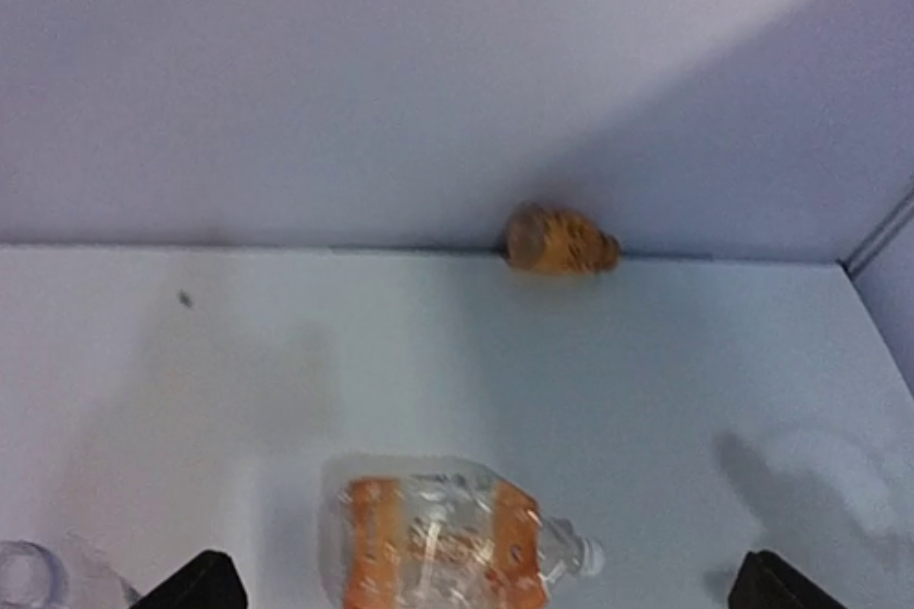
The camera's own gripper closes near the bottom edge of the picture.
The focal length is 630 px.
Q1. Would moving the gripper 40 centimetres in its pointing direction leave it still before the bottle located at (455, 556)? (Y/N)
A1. N

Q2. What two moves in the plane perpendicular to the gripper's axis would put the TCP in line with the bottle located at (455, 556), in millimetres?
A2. Left 21 millimetres; down 257 millimetres

